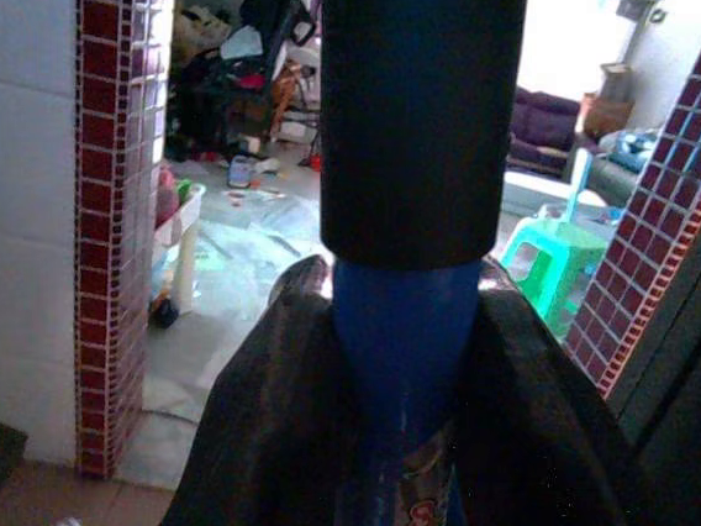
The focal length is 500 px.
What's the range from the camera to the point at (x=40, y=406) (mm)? approximately 913 mm
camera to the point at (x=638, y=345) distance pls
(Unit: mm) approximately 857 mm
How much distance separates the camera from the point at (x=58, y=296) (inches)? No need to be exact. approximately 32 in
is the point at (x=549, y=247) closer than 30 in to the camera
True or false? false
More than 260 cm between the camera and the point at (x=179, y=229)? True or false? false
